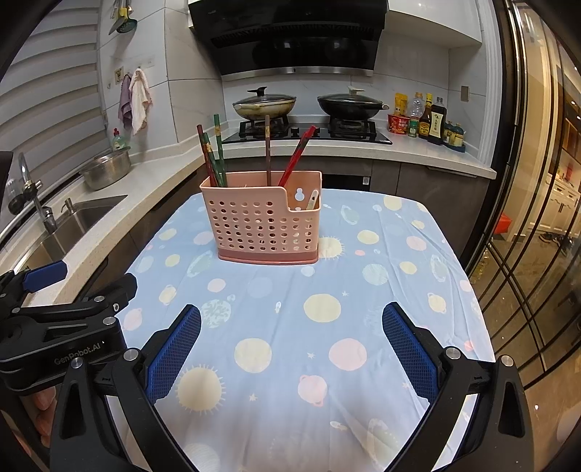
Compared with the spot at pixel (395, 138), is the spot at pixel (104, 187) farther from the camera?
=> No
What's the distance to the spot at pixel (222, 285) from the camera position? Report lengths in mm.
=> 354 mm
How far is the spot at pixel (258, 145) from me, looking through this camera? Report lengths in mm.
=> 827 mm
